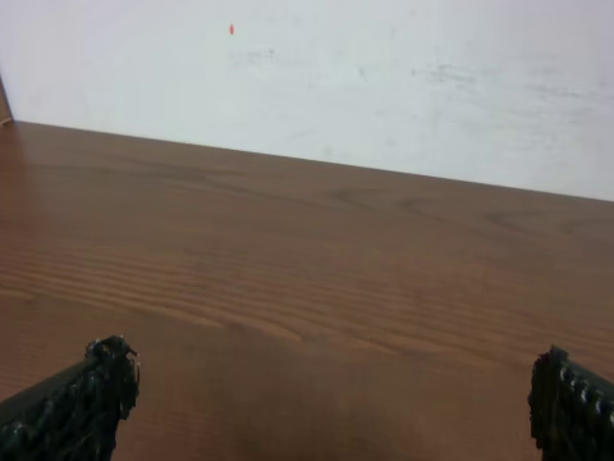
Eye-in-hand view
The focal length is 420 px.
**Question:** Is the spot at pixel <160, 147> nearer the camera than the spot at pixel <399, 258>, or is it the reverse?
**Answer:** the spot at pixel <399, 258>

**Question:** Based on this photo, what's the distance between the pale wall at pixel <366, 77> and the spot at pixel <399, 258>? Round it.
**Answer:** ~10 inches

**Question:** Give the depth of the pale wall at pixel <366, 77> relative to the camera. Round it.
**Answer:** ~22 inches

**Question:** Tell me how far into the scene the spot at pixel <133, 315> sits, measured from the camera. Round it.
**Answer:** ~13 inches

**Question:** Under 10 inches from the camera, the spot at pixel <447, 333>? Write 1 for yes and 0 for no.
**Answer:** 0

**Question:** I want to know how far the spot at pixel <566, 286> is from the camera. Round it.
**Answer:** ~16 inches

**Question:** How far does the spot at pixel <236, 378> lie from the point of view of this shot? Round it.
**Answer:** ~11 inches

